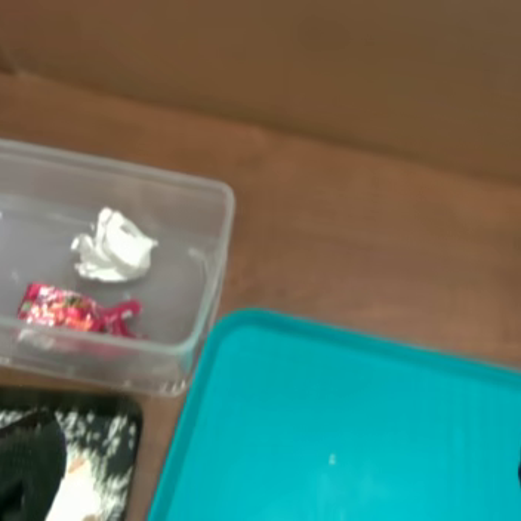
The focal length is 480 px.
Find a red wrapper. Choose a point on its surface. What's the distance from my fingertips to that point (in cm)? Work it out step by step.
Where the fingertips would meet: at (289, 438), depth: about 9.5 cm
Red wrapper: at (73, 308), depth: about 46.8 cm
Forward = object depth - fingertip depth = 46.8 - 9.5 = 37.3 cm
Right of the fingertips: about -21.5 cm
Down from the fingertips: about 0.6 cm
Distance = sqrt(forward^2 + right^2 + down^2) = sqrt(37.3^2 + (-21.5)^2 + 0.6^2) = 43.1 cm
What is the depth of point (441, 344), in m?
0.533
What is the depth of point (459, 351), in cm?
53.1
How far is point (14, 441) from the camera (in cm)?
7.9
